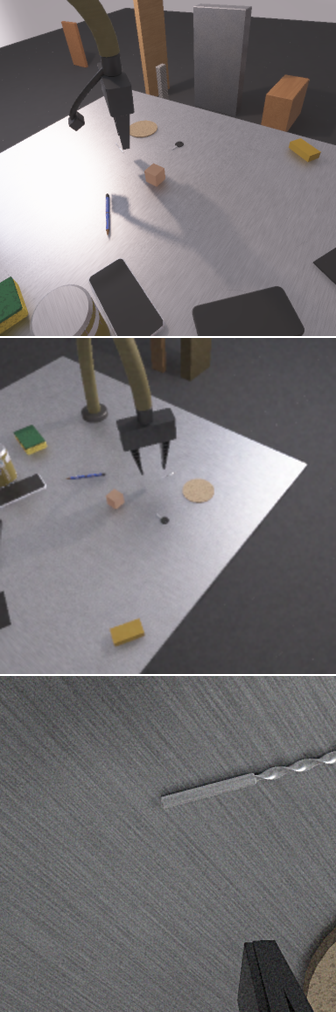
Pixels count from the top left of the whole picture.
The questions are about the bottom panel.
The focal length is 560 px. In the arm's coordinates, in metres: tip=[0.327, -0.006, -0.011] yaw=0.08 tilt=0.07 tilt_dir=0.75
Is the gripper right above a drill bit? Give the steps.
Drill bit: pixel (264, 775)
Going straight down, the gripper lands at: (88, 824)
Gap right in the image ≈ 0.045 m
Gap up in the image ≈ 0.012 m
Image right, in the arm's axes = (cos(yaw), sin(yaw)) = (cos(0.08), sin(0.08)) = (0.997, 0.080)
Image up, in the arm's axes = (-sin(yaw), cos(yaw)) = (-0.080, 0.997)
Move = gap right × image right + gap up × image up = 0.045 × (0.997, 0.080) + 0.012 × (-0.080, 0.997) = (0.044, 0.016) m
New position = tip + move = (0.327, -0.006) + (0.044, 0.016) = (0.371, 0.010) m
Length of the move = √(0.044² + 0.016²) = 0.047 m
Lined up (within 0.02 m)? 0.047 ≥ 0.02, so no
